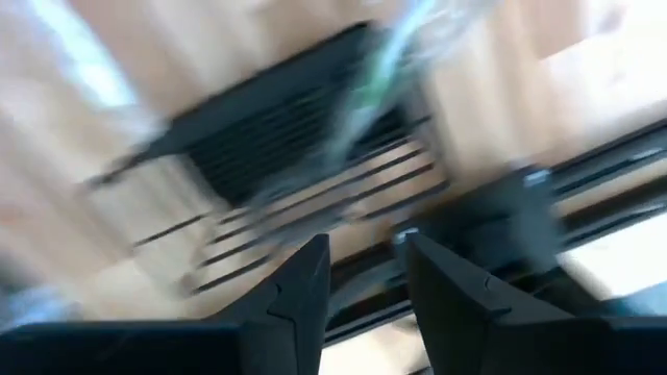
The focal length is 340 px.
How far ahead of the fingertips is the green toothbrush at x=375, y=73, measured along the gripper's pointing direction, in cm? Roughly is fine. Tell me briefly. The approach-axis offset between the TCP and the green toothbrush at x=375, y=73 is 14 cm.
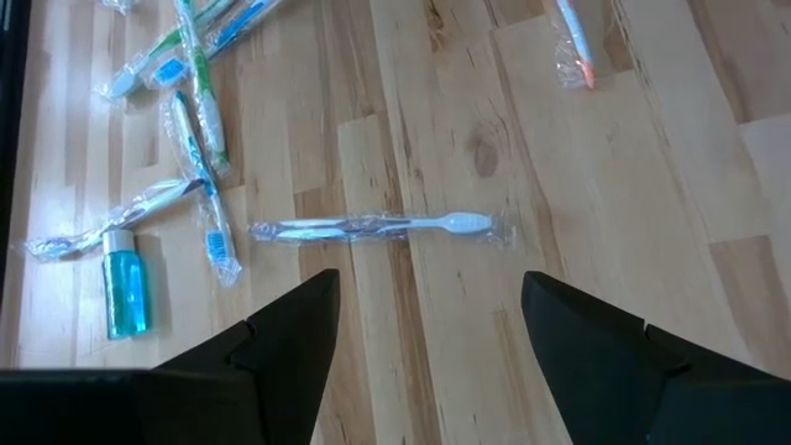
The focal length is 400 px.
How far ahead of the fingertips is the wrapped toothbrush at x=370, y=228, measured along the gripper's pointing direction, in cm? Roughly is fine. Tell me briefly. The approach-axis offset between the TCP and the wrapped toothbrush at x=370, y=228 is 18 cm.
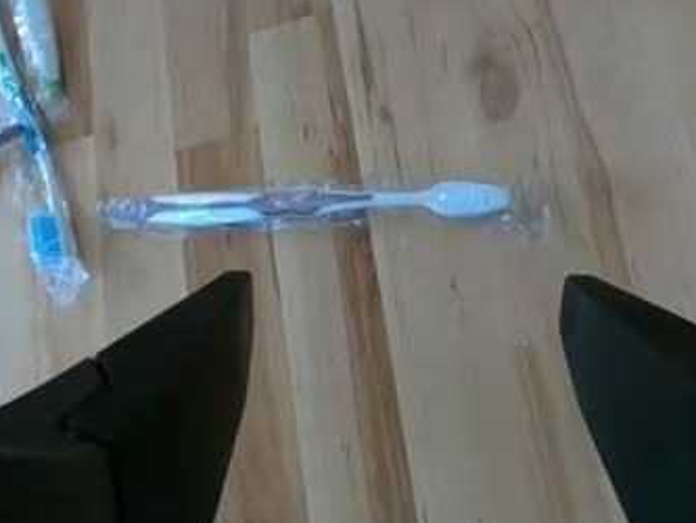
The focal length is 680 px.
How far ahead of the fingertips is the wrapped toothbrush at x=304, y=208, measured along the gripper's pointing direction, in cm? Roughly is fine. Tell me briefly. The approach-axis offset between the TCP and the wrapped toothbrush at x=304, y=208 is 18 cm.
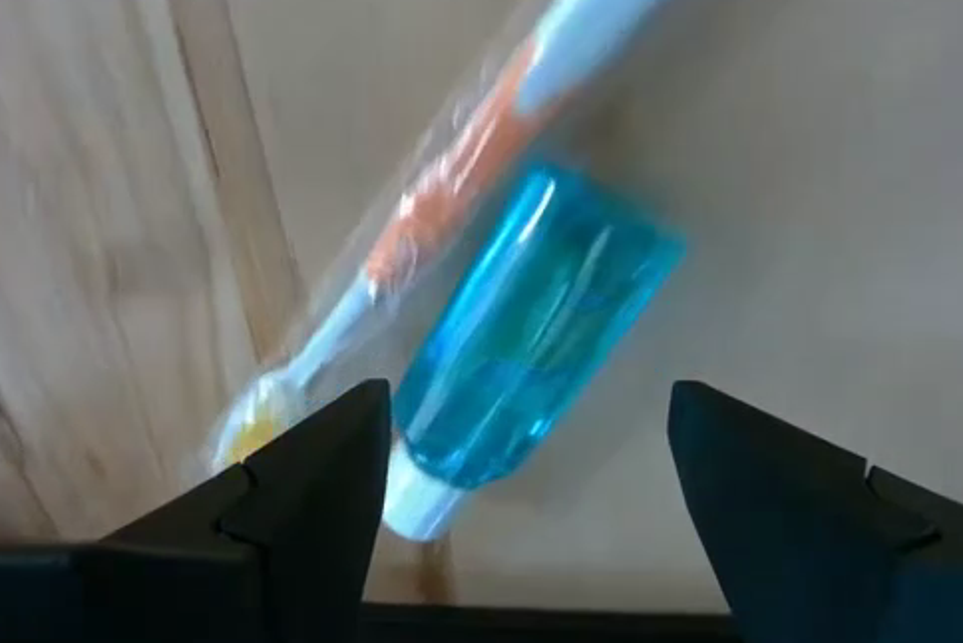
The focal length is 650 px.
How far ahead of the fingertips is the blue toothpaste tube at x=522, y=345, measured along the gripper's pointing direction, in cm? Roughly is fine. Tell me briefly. The approach-axis offset between the TCP and the blue toothpaste tube at x=522, y=345 is 3 cm.
